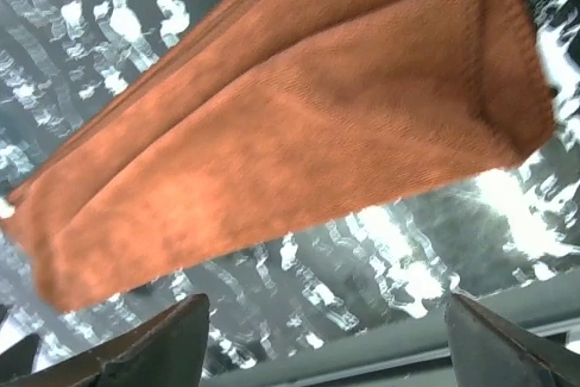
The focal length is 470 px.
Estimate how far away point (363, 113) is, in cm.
23.6
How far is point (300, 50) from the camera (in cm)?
23.3
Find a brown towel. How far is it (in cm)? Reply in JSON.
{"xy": [352, 81], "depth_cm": 22.9}
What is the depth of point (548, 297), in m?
0.264
